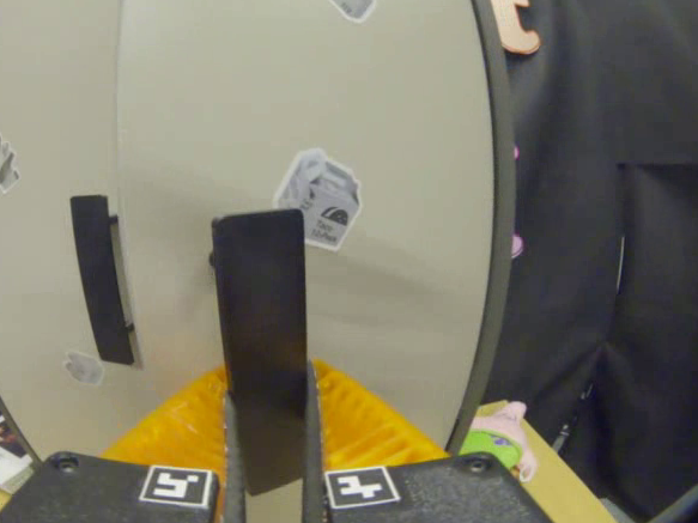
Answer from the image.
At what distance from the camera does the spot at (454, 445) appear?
About 0.354 meters.

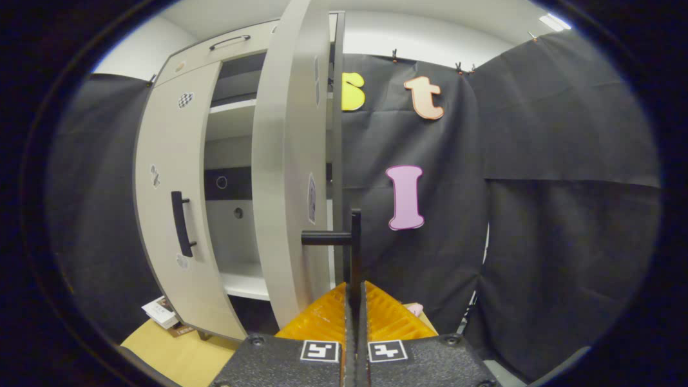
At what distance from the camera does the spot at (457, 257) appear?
About 0.931 meters.

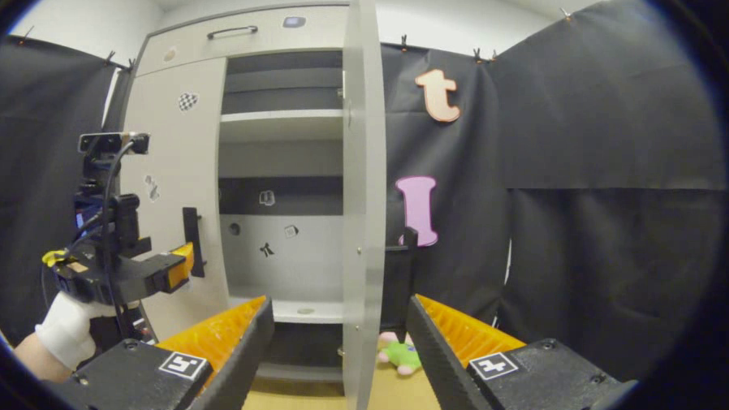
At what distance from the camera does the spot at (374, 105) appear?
About 0.188 meters.

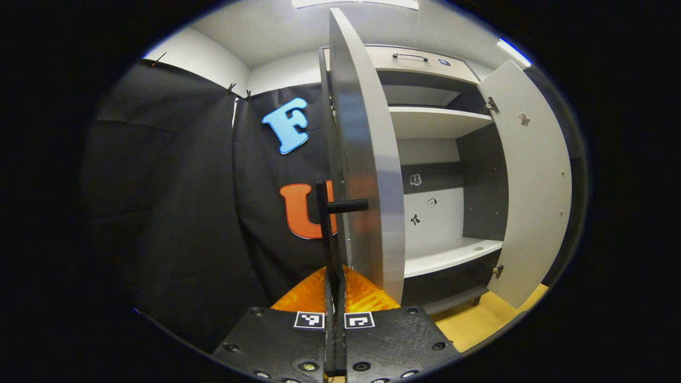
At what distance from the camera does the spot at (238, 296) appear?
About 0.611 meters.

